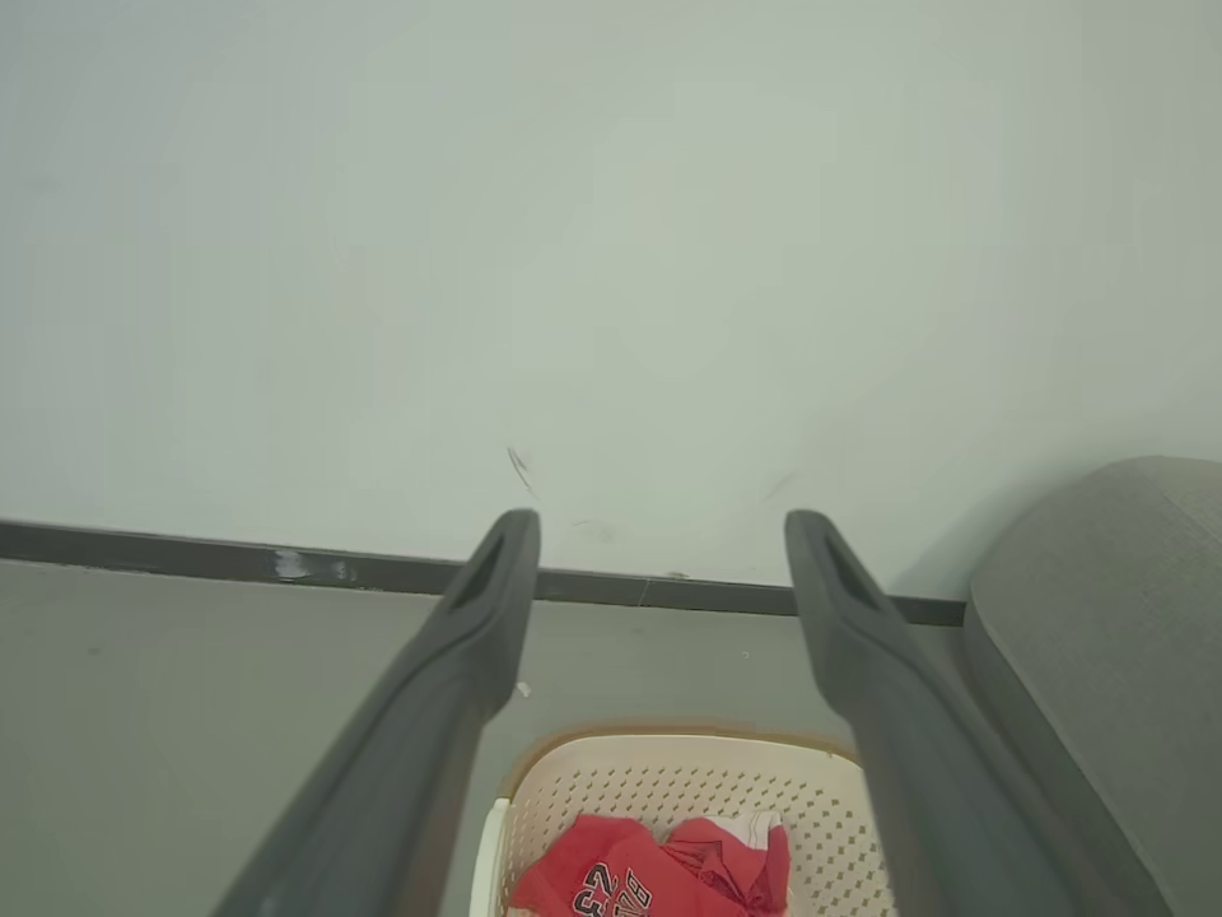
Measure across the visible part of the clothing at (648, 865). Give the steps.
Physical size ~ 18.7 cm
Edges: (532, 865), (787, 865)
Size in pixels = 787 - 532 = 255 px
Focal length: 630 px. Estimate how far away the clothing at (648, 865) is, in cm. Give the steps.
Depth = focal length * physical size / size in pixels = 630 * 18.7 / 255 = 46.2 cm
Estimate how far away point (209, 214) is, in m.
0.414
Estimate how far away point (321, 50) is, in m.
0.369
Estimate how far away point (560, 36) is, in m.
0.385
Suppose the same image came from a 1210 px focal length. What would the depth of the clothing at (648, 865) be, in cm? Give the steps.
Depth = focal length * physical size / size in pixels = 1210 * 18.7 / 255 = 88.7 cm
